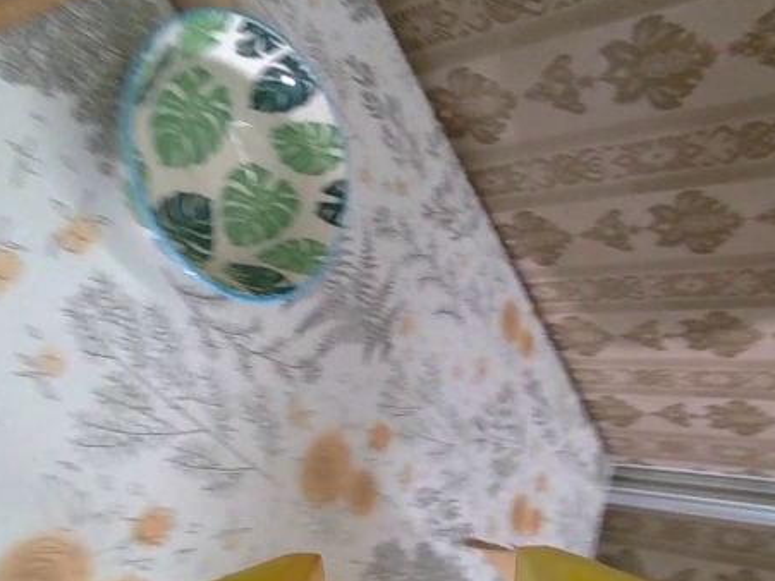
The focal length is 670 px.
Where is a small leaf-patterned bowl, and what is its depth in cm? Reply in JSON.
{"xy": [236, 157], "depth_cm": 33.3}
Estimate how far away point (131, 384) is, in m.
0.30
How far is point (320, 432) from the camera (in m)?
0.40
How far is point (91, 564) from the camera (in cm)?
28.4
